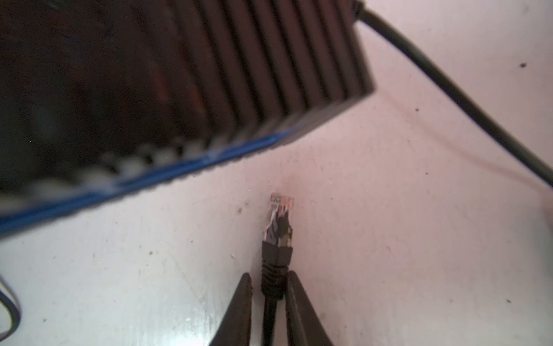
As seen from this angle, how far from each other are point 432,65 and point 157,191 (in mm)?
159

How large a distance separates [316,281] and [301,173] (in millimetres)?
51

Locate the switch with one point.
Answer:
[209,75]

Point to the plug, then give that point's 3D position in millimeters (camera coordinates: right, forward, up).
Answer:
[279,215], at (7, 96, -20)

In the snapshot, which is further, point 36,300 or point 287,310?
point 36,300

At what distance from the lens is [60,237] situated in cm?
11.2

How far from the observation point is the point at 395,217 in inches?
3.77

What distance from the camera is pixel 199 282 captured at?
0.102m

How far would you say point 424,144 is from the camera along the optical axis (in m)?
0.098

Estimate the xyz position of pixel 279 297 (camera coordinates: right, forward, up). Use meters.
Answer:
(0.007, 0.092, -0.056)

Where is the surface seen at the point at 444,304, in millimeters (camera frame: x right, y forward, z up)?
(84, 90, -58)

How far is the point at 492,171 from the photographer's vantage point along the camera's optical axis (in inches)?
3.68

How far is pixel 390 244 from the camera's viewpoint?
0.312ft

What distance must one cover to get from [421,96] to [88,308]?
0.682 feet

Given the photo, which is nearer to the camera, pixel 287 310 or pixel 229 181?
pixel 287 310

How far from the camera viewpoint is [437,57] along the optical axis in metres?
0.101

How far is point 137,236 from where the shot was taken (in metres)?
0.108

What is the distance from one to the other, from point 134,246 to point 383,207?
0.438 ft
